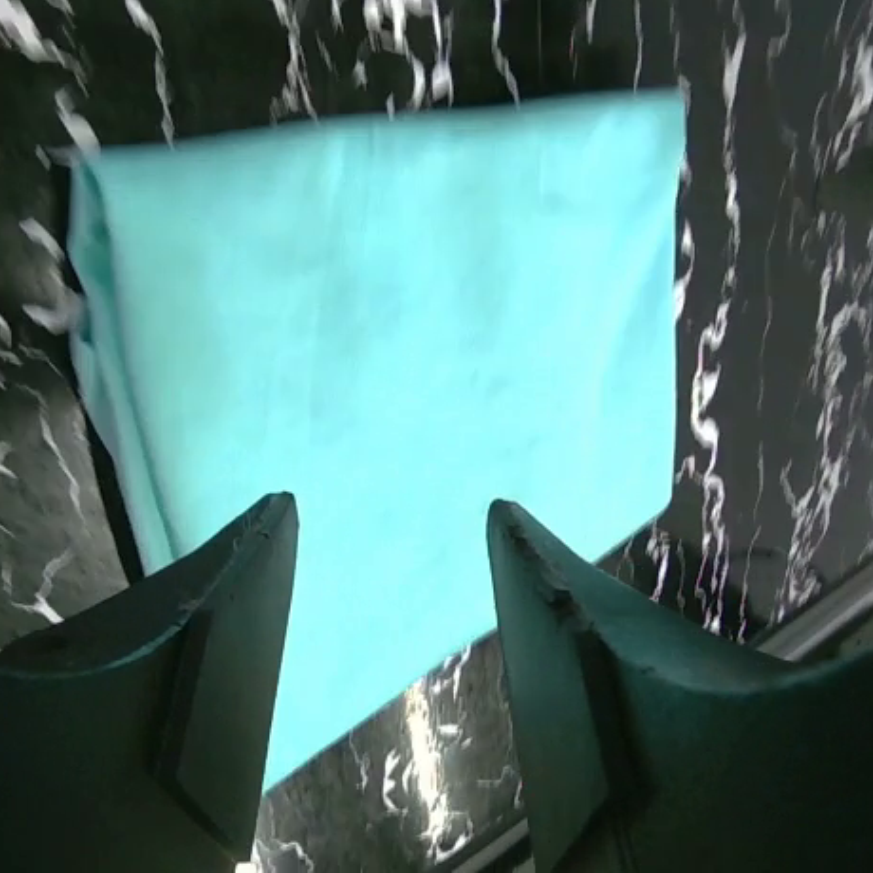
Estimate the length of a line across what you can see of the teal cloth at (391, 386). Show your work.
Physical size ≈ 19.8 cm
Opposite edges: (367, 116), (418, 675)
Size in pixels = sqrt((418 - 367)^2 + (675 - 116)^2) = 561 px
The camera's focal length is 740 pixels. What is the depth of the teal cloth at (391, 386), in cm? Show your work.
Depth = focal length * physical size / size in pixels = 740 * 19.8 / 561 = 26.1 cm
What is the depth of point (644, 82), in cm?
31.9
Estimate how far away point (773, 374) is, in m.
0.436
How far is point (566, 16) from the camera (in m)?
0.286
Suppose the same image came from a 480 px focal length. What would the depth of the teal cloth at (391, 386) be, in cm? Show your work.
Depth = focal length * physical size / size in pixels = 480 * 19.8 / 561 = 16.9 cm
